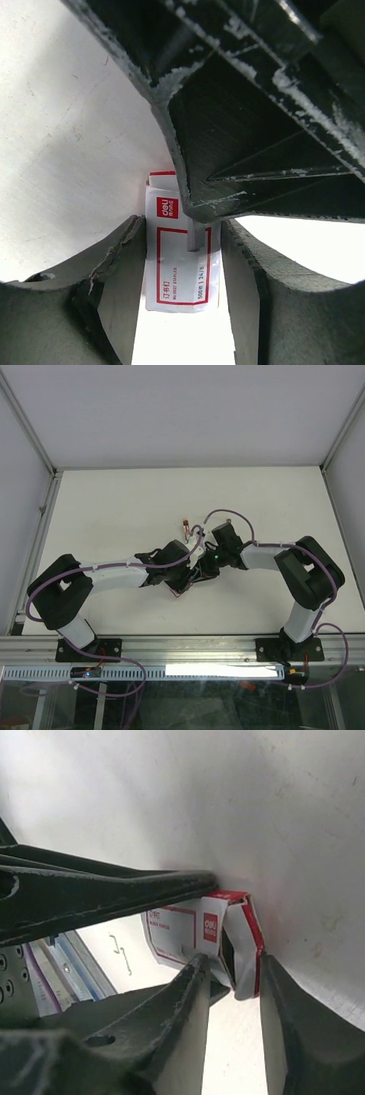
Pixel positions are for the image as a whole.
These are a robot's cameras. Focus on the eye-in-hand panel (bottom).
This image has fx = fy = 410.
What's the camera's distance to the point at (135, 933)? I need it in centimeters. about 25.2 centimeters
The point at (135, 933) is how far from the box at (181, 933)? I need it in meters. about 0.089 meters
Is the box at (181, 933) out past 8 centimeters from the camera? yes
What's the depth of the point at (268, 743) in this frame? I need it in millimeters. about 118 millimeters
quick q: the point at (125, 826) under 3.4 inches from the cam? no
